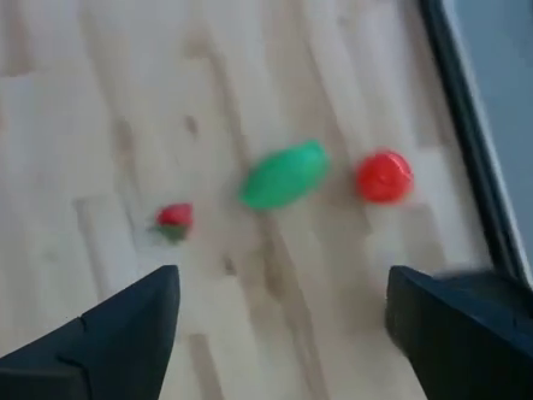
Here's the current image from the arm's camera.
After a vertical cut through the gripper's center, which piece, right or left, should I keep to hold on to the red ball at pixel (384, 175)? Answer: right
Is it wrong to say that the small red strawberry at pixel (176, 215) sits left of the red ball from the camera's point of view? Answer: no
